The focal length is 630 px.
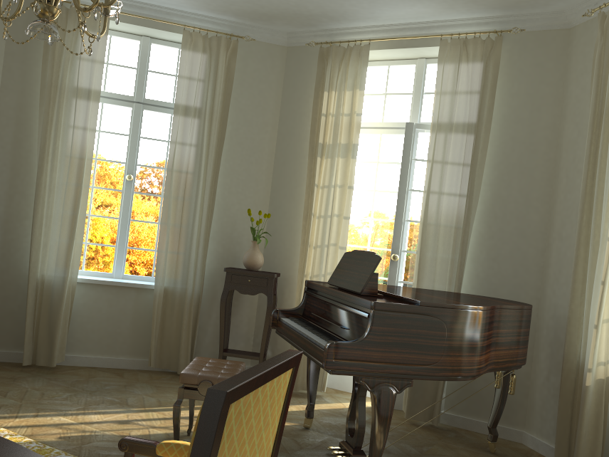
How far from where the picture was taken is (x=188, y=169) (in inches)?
247

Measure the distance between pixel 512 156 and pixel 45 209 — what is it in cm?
427

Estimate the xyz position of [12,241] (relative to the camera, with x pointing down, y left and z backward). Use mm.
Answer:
(126, 2775, -6023)

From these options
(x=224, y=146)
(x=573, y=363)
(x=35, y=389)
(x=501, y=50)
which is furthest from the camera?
(x=224, y=146)

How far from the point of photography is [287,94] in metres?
6.66

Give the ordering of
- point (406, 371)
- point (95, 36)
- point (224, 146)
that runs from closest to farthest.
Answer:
point (95, 36) < point (406, 371) < point (224, 146)

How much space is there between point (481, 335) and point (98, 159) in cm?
439

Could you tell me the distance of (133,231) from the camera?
6.61m

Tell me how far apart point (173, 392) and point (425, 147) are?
10.5 feet

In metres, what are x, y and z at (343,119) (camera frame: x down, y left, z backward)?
(-1.05, -0.38, -6.10)

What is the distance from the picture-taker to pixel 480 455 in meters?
4.72

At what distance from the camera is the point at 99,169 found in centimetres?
653

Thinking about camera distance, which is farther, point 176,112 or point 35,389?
point 176,112

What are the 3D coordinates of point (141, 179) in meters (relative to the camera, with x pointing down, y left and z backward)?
(-0.51, 1.71, -6.64)

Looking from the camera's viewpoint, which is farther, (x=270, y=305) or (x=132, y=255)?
(x=132, y=255)

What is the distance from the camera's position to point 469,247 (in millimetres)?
5566

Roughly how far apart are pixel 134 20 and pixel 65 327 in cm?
306

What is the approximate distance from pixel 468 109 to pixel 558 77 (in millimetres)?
769

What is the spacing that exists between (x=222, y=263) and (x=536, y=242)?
3.08m

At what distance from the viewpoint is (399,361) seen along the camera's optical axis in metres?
3.59

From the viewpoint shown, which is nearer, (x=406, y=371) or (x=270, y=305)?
(x=406, y=371)

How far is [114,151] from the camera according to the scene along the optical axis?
6.56m

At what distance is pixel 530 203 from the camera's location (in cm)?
534
